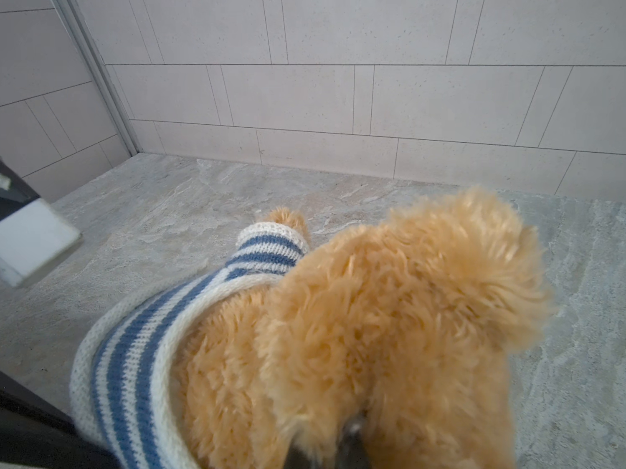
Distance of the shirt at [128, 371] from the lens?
approximately 4.0 inches

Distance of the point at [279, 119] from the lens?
approximately 25.8 inches

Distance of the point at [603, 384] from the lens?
approximately 10.7 inches

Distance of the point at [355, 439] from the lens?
approximately 2.7 inches

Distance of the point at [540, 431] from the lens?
approximately 9.7 inches

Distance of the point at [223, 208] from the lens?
approximately 22.2 inches

